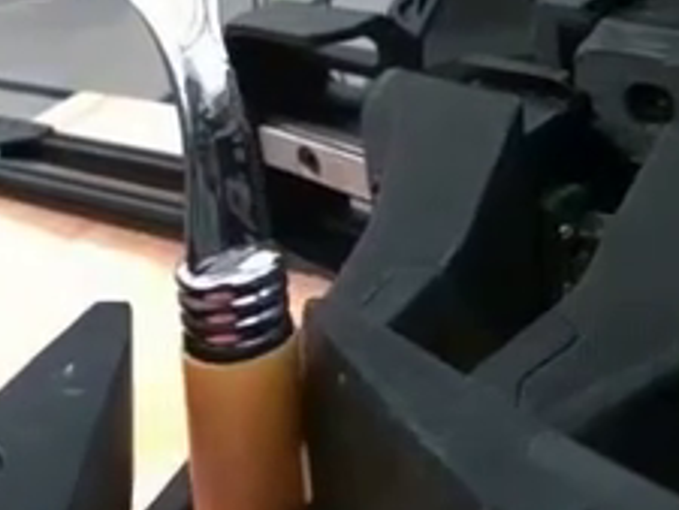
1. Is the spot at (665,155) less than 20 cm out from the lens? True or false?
true
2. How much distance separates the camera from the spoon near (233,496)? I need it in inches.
4.0 in
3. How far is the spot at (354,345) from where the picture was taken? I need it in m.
0.096 m
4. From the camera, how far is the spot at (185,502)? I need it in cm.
11.1 cm
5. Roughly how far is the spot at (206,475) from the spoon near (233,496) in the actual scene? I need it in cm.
0.3 cm
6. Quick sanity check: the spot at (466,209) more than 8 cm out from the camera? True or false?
true
